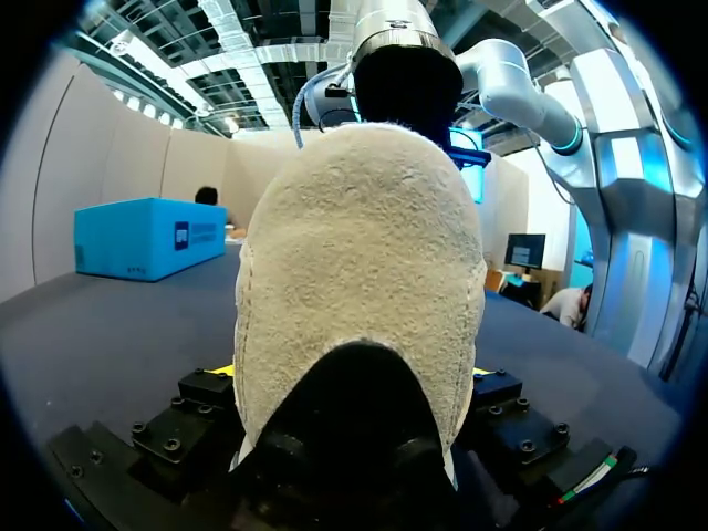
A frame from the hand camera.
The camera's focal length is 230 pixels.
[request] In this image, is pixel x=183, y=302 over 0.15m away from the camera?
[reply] Yes.
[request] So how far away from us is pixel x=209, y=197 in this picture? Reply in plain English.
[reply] Seen from the camera, pixel x=209, y=197 lies at a depth of 1.57m.
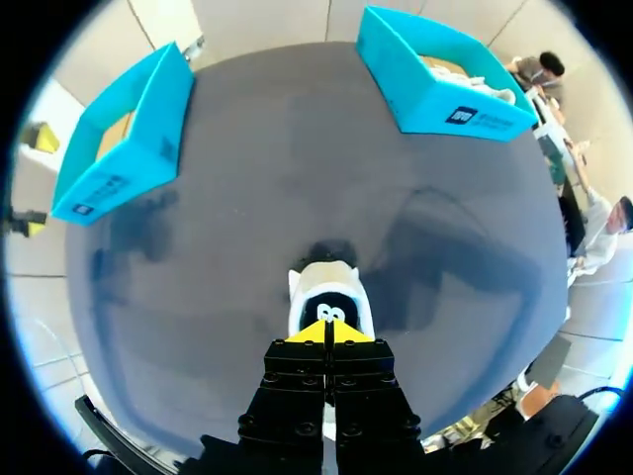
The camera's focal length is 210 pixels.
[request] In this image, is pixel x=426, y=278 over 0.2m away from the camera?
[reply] Yes.
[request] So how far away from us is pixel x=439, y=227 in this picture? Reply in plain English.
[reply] Seen from the camera, pixel x=439, y=227 lies at a depth of 0.31m.
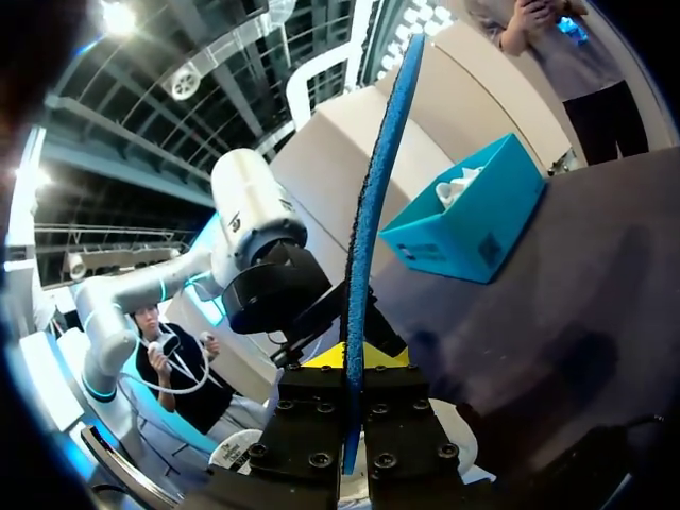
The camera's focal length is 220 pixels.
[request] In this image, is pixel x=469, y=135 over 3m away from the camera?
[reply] No.
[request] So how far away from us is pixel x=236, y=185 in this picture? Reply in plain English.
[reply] Seen from the camera, pixel x=236, y=185 lies at a depth of 0.24m.
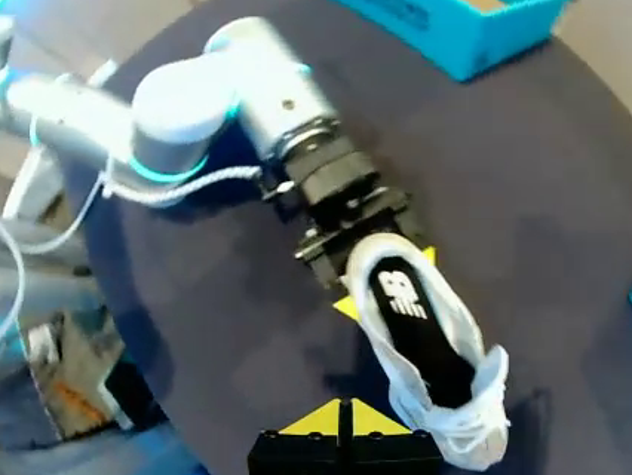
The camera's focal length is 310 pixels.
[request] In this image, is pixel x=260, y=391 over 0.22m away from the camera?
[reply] Yes.
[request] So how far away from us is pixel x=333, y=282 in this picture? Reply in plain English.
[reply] Seen from the camera, pixel x=333, y=282 lies at a depth of 0.31m.
